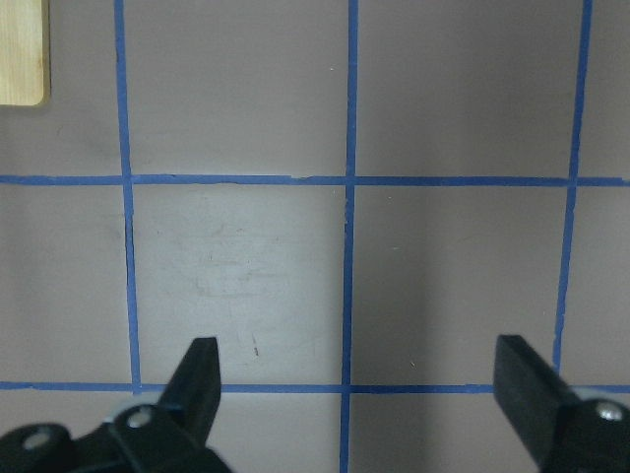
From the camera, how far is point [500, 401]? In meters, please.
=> 0.136
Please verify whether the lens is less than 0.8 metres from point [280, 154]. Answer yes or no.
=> Yes
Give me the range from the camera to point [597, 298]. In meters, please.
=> 0.504
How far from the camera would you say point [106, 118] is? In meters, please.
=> 0.485
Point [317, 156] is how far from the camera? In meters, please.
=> 0.489
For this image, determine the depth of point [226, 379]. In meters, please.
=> 0.508
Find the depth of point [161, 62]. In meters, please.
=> 0.479
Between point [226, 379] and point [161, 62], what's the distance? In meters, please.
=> 0.349
